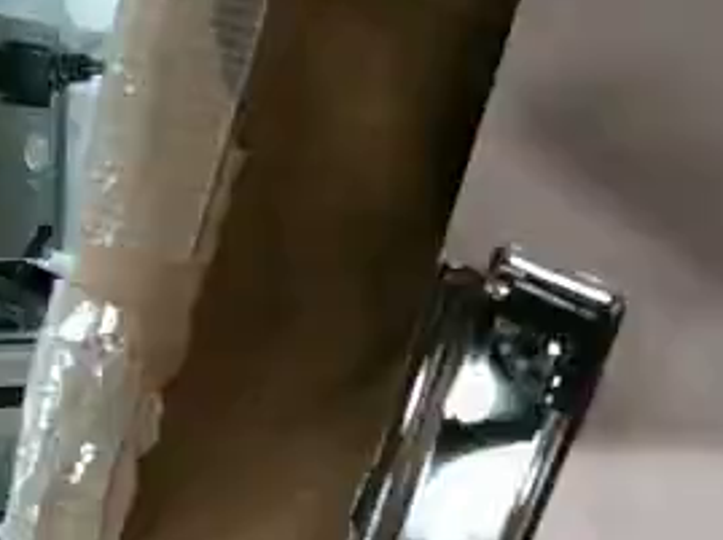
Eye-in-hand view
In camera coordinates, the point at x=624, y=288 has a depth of 18 cm.
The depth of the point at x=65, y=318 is 16 cm.
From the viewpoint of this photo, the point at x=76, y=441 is 16 cm away.
